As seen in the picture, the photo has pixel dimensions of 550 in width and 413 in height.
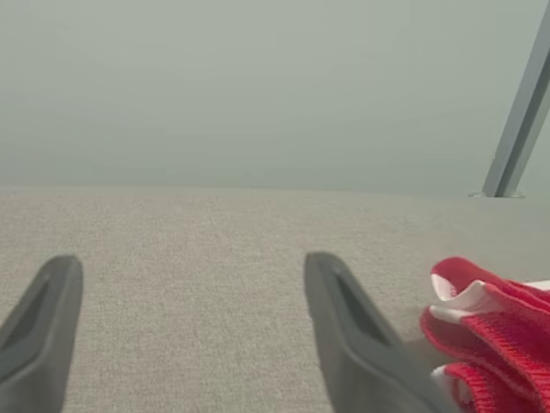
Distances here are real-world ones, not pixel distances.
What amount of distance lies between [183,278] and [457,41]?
60.8 cm

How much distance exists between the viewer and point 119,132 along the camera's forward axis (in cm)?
73.4

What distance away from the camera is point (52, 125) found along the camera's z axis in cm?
70.7

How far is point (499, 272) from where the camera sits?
0.398m

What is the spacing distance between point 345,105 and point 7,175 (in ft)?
1.535

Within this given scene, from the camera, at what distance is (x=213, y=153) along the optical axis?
78.1 centimetres

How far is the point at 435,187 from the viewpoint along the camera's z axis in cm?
89.0

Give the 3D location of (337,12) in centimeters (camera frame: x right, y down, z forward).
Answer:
(7.7, -24.4, 73.6)

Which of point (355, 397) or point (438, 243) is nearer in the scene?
point (355, 397)

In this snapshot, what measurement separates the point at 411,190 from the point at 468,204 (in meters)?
0.352

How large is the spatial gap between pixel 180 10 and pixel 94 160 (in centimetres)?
22.5

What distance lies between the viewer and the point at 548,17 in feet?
2.663

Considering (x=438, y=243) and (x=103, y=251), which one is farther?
(x=438, y=243)

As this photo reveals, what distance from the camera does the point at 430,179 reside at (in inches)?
34.69

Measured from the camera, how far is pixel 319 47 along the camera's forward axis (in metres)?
0.751

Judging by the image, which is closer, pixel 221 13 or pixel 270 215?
pixel 270 215

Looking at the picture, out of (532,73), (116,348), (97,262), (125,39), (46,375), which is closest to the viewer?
(46,375)

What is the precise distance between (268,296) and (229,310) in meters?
0.028

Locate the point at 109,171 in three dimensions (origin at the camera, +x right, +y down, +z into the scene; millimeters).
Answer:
(-227, -48, 754)

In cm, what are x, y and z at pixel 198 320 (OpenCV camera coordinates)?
(-4.1, 6.1, 29.7)

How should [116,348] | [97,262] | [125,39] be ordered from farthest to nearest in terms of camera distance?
[125,39] > [97,262] > [116,348]

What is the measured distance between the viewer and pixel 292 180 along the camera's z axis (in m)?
0.827

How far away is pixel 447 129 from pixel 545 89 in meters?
0.150
